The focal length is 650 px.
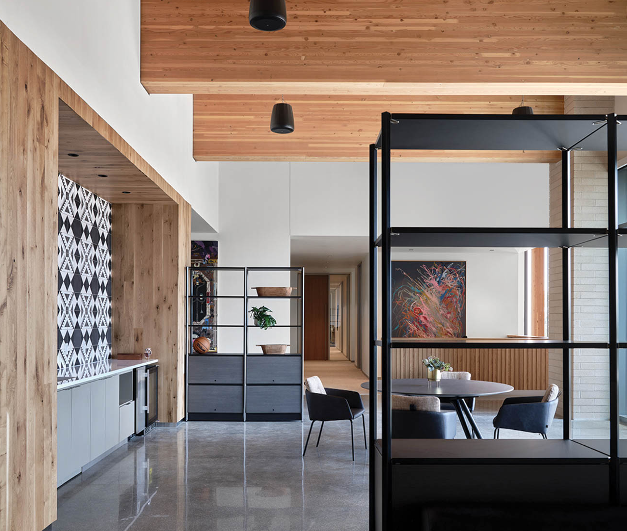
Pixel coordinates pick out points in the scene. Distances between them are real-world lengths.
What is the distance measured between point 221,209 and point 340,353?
1248 cm

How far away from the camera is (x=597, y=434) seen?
23.7ft

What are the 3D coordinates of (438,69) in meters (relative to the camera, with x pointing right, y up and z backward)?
(1.02, 1.59, -5.26)

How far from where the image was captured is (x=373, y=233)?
3.03 m

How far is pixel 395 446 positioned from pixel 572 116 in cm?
155

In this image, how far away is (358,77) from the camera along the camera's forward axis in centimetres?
526

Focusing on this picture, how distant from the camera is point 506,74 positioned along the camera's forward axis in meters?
5.22

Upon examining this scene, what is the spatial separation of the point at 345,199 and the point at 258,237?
162 centimetres

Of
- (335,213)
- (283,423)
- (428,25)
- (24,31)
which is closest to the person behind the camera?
(24,31)

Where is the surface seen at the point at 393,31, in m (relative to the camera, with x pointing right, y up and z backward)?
(0.65, 1.91, -5.28)

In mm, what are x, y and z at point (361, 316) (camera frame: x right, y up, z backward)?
(1064, -1126, -14481)

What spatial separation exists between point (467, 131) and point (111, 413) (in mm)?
4283

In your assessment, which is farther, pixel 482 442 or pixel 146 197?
pixel 146 197

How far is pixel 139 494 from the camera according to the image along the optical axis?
4.72m

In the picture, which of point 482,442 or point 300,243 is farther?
point 300,243

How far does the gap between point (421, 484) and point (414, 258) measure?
9.90 metres

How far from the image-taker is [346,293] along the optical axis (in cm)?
2025

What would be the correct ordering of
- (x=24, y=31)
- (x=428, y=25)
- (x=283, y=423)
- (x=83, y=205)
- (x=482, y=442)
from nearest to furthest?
(x=482, y=442) → (x=24, y=31) → (x=428, y=25) → (x=83, y=205) → (x=283, y=423)

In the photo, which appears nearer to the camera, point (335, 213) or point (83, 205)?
point (83, 205)

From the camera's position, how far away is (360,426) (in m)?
7.62

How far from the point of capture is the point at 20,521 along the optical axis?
3451 mm

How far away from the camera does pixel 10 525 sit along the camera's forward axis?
3.33 meters

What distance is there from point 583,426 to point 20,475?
6368mm
